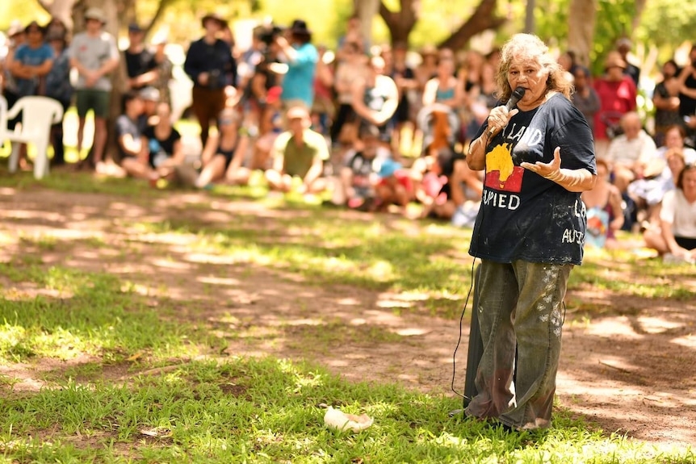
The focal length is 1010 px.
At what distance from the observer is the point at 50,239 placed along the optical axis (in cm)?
953

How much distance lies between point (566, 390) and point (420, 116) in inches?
344

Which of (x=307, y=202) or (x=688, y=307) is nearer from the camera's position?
(x=688, y=307)

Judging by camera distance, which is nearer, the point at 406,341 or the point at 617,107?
the point at 406,341

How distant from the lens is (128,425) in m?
4.96

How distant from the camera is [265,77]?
1579 centimetres

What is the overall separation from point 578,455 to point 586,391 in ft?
4.02

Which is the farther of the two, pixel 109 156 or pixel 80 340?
pixel 109 156

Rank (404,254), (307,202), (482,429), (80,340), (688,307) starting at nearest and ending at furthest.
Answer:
(482,429)
(80,340)
(688,307)
(404,254)
(307,202)

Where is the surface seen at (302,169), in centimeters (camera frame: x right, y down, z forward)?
(-62, -84, 1363)

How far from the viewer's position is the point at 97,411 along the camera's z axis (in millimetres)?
5039

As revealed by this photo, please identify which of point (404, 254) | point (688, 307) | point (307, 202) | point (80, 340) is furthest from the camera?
point (307, 202)

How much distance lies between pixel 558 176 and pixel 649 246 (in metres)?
6.11

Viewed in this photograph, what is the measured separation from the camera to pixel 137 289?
25.6 ft

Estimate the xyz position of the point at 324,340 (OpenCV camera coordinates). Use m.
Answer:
(-0.15, 0.73, 6.76)

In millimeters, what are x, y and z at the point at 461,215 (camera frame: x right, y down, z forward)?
(1318, -188, 11719)

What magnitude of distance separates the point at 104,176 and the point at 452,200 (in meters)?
5.10

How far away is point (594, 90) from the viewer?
13.4 meters

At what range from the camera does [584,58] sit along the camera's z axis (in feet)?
51.1

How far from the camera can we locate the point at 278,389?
18.3 ft

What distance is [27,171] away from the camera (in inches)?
555

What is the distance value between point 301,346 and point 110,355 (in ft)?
4.06

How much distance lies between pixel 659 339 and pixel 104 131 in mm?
9760
